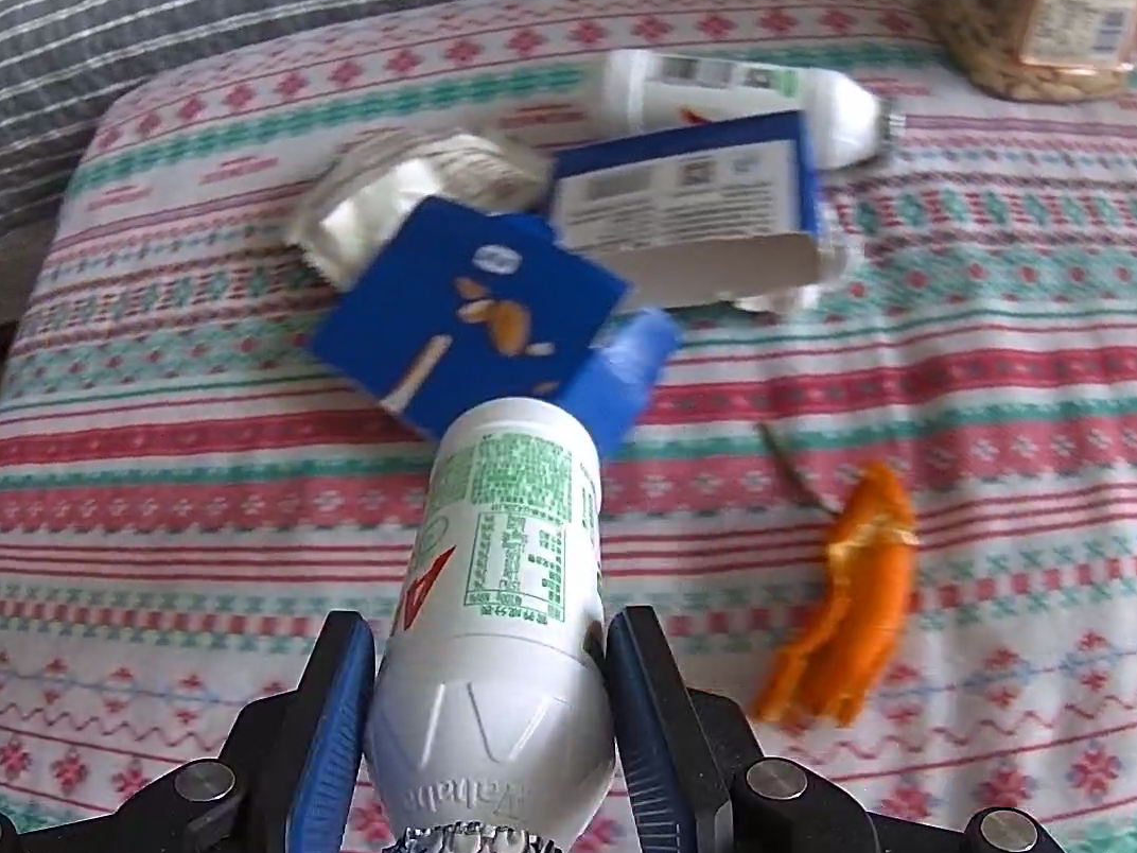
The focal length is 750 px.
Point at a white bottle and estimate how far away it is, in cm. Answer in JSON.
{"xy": [503, 618], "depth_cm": 10.5}
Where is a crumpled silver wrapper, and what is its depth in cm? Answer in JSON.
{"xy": [386, 204], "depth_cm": 29.4}
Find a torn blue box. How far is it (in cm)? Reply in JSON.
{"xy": [482, 320], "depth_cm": 24.1}
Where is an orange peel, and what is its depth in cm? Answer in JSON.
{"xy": [853, 607], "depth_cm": 18.9}
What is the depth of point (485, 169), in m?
0.307
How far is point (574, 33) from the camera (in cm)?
33.9
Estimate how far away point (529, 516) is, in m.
0.124
